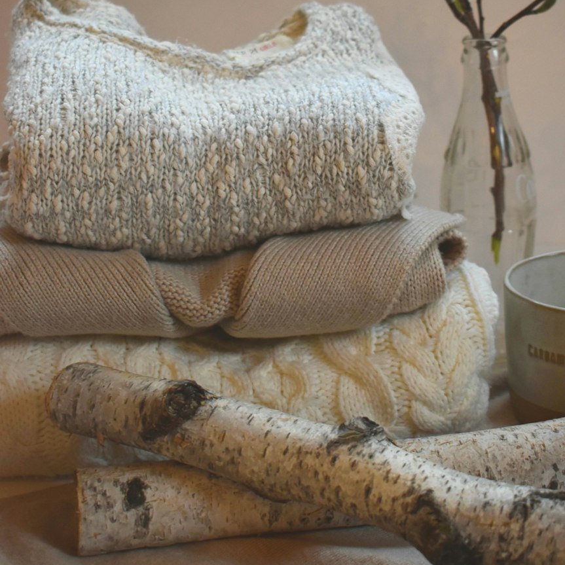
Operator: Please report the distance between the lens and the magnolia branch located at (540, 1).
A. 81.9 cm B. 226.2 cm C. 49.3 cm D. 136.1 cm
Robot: A
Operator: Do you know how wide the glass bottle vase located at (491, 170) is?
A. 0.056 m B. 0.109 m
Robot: A
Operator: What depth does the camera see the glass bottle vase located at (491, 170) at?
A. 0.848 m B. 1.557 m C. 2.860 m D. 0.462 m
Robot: A
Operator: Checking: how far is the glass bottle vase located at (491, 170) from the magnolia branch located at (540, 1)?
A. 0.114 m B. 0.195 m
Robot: A
